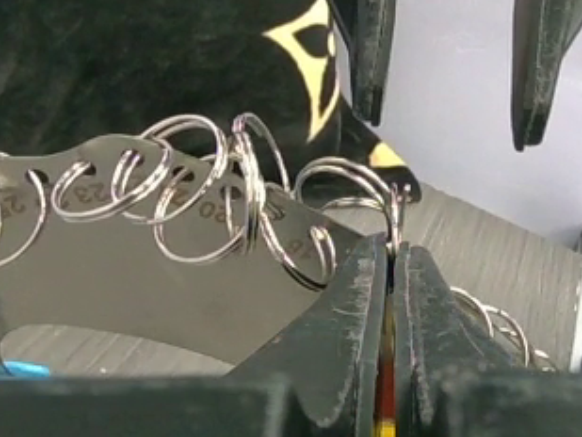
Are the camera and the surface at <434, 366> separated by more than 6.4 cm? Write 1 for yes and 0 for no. 1
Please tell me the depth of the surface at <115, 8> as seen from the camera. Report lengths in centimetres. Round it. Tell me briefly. Estimated at 51 cm.
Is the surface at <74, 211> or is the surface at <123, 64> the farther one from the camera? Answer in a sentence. That would be the surface at <123, 64>.
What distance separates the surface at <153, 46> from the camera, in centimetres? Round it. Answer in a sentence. I'd say 54 cm.
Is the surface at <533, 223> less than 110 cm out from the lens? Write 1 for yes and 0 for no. 1
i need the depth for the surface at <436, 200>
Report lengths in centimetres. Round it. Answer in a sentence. The depth is 73 cm.
